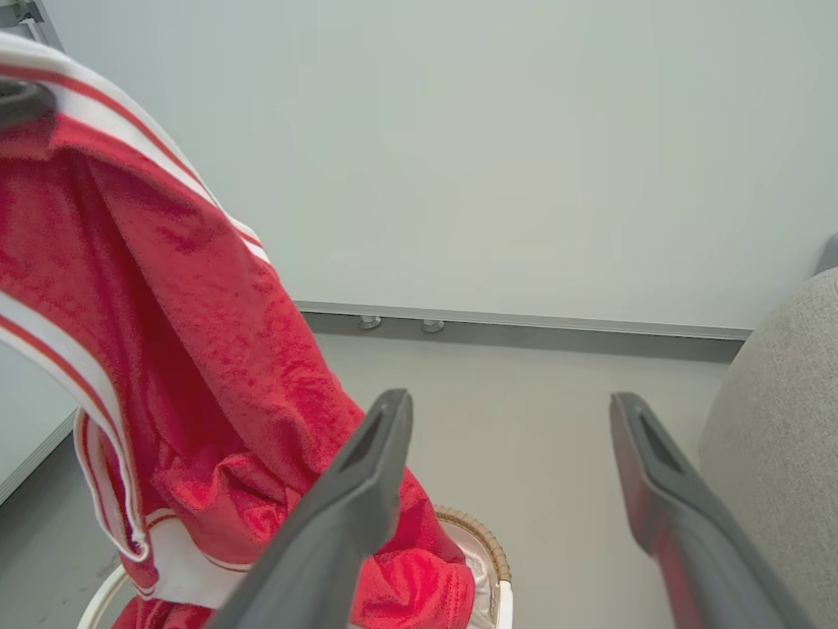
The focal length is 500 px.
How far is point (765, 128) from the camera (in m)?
0.527
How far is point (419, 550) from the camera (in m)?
0.323
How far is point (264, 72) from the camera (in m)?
0.569
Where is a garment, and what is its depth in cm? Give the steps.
Position in the image: (92, 260)
Opposite edges: (10, 344), (212, 197)
Apparent size = sqrt((212 - 10)**2 + (344 - 197)**2) = 250 px
Actual size ~ 8.0 cm
Depth = focal length * actual size / apparent size = 500 * 8.0 / 250 = 16.0 cm
